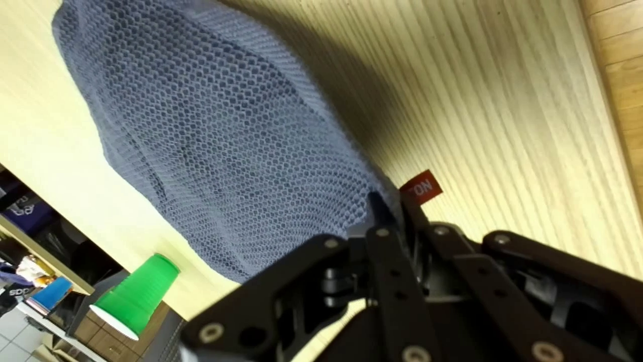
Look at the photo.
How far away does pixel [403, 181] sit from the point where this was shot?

Pixel [403, 181] sits about 10.2 inches away.

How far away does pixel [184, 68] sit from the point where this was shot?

Pixel [184, 68] sits about 9.2 inches away.

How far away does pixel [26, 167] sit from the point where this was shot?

Pixel [26, 167] sits about 25.5 inches away.

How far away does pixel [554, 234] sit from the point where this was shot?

Pixel [554, 234] sits about 9.0 inches away.

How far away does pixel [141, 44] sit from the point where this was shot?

Pixel [141, 44] sits about 9.4 inches away.

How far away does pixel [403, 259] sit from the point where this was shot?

Pixel [403, 259] sits about 4.1 inches away.

